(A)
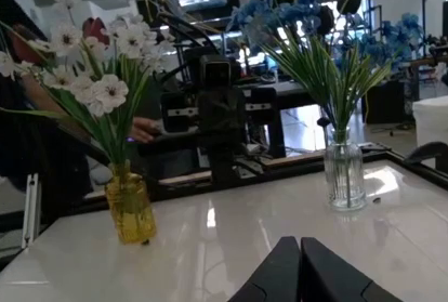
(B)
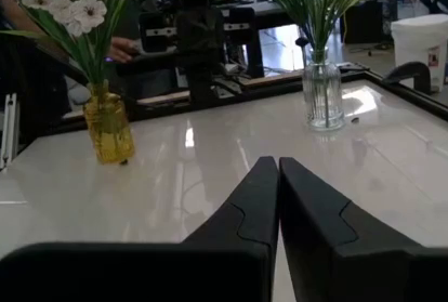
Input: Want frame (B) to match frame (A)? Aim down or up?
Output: Up
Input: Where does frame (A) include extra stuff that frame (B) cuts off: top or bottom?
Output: Top
